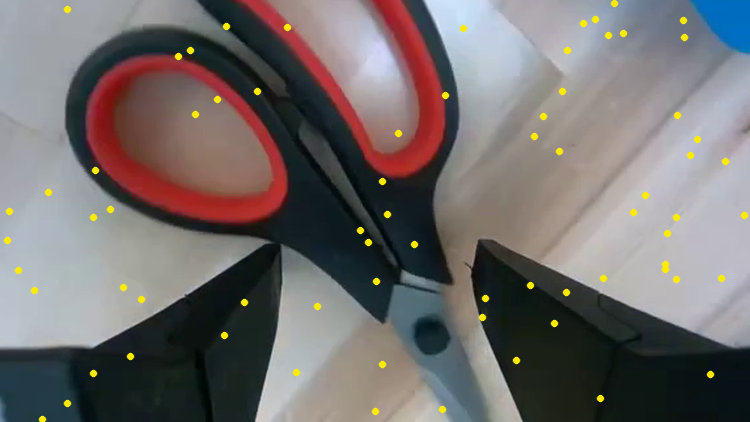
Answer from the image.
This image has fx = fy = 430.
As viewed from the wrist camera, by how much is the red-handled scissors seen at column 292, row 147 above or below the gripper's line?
3.1 cm up.
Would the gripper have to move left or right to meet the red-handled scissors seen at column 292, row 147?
Left.
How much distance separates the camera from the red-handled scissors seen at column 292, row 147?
9.3 cm.
